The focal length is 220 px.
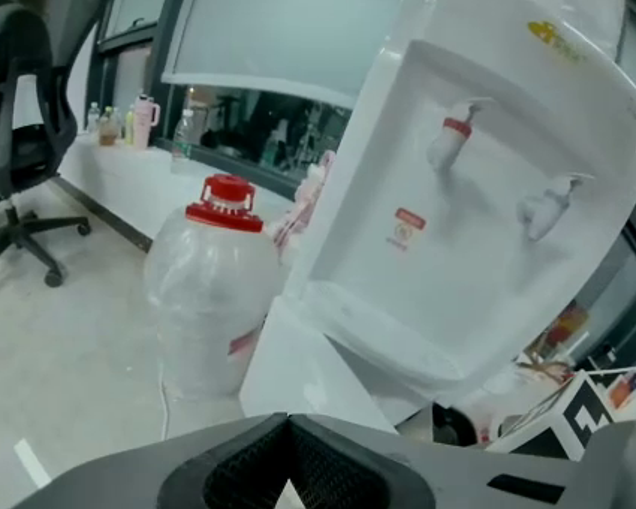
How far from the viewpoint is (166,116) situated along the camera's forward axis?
3.393 feet

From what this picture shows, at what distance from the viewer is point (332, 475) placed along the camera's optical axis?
0.06 m

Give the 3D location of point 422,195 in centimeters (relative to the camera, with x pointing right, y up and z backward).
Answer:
(11.1, 6.5, -24.0)

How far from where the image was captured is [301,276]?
294mm

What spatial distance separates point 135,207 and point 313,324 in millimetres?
971

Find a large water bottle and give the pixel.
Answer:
(210, 283)

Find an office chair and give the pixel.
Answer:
[15, 104]

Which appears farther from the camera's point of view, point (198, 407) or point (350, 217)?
point (198, 407)

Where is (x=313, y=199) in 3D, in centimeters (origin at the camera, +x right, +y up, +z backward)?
(-1.0, 14.7, -61.7)

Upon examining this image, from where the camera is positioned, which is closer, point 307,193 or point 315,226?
point 315,226

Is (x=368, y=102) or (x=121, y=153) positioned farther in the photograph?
(x=121, y=153)

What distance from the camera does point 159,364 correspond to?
18.85 inches

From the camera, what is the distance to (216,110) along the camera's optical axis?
40.23 inches

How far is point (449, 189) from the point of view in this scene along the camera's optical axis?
22.7cm

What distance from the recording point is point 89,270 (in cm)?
63.4

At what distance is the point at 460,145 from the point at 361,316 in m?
0.21

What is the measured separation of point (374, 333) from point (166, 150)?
1326 mm

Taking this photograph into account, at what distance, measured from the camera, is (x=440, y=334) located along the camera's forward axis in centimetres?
26.6

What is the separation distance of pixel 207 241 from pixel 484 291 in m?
0.36

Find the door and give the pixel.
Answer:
(315, 373)
